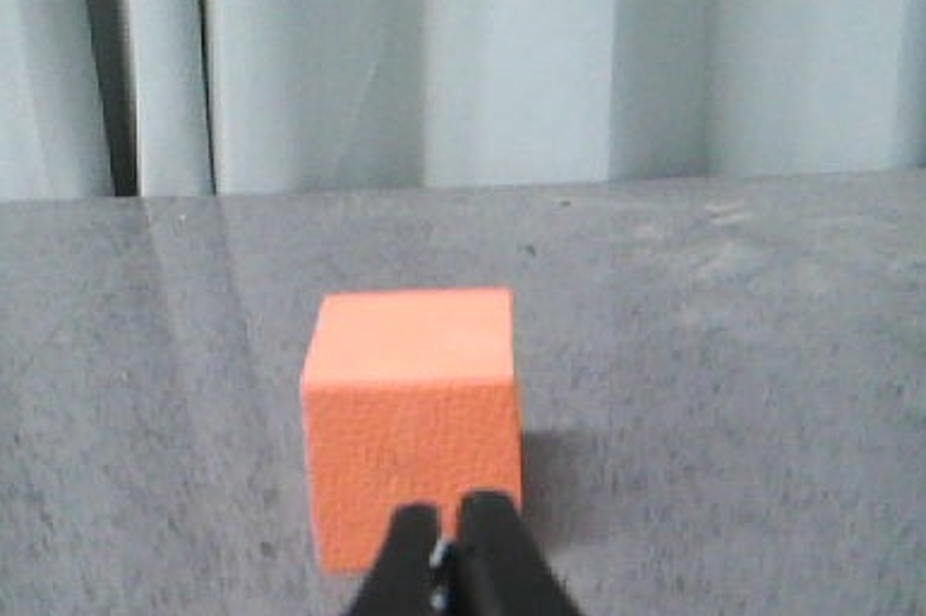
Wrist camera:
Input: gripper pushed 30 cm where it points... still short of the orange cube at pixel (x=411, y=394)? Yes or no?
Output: no
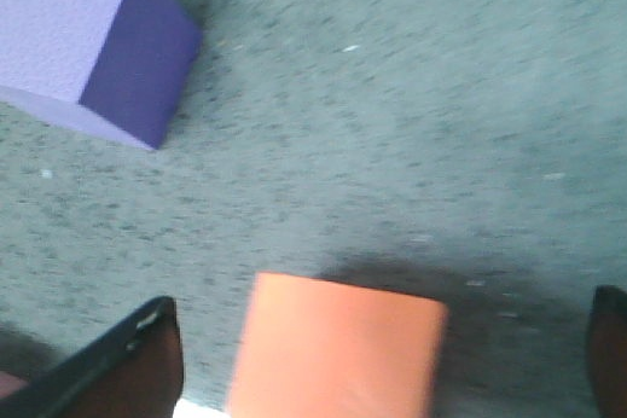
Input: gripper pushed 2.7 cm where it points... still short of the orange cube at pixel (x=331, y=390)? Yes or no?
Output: yes
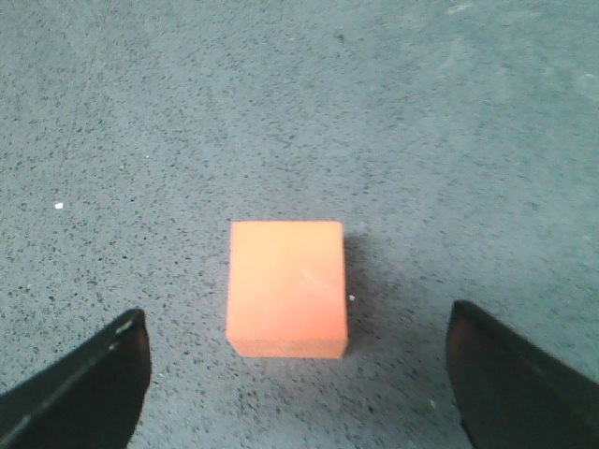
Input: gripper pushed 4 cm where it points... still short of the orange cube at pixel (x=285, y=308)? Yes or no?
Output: yes
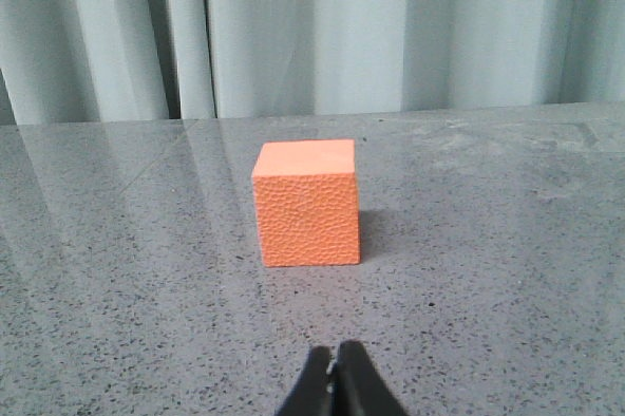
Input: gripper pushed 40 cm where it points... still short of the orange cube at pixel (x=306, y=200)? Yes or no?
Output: no
